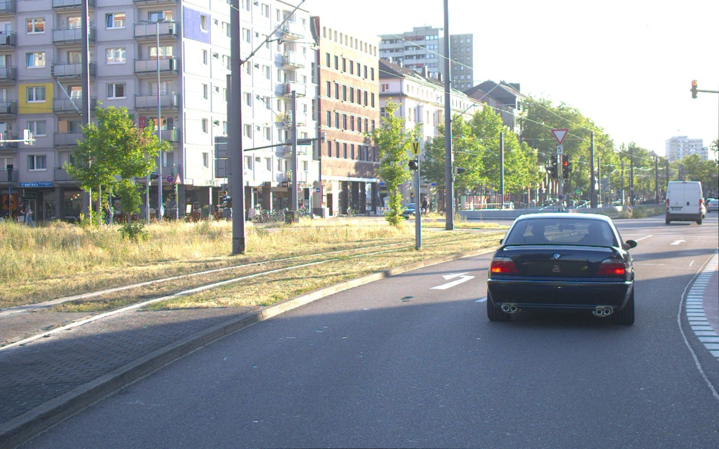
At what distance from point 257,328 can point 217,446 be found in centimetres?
719

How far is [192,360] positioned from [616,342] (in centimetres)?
505

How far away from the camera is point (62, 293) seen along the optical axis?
70.3ft

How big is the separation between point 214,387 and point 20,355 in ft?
9.92

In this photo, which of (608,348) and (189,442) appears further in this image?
(608,348)

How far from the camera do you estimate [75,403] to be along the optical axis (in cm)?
910

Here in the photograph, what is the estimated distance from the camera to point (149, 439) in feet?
27.5

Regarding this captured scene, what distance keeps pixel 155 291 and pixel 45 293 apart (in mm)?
1848

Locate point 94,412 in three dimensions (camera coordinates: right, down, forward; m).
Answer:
(-1.89, 1.38, 9.25)

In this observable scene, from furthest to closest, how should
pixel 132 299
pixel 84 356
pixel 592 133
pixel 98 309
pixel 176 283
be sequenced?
pixel 592 133
pixel 176 283
pixel 132 299
pixel 98 309
pixel 84 356

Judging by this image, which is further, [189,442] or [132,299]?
[132,299]

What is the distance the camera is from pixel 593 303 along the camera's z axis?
14.9m

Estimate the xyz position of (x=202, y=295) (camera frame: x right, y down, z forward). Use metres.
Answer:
(-2.53, 1.23, 21.01)

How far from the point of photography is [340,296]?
20.8 meters

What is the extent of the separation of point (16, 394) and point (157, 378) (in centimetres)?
143

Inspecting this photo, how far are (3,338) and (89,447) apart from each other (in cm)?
703

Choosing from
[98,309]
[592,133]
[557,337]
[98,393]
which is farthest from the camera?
[592,133]

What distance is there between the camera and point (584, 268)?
585 inches

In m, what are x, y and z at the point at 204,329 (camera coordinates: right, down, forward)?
(-1.72, 1.23, 14.46)

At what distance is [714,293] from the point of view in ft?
73.8

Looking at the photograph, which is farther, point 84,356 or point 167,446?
point 84,356

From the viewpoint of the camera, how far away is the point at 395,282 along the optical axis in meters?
24.4

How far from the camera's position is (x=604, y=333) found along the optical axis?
610 inches
